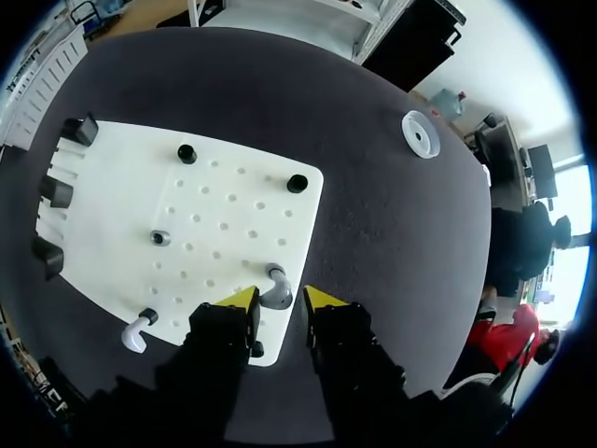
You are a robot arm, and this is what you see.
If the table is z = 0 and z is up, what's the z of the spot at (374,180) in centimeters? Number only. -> 0.0
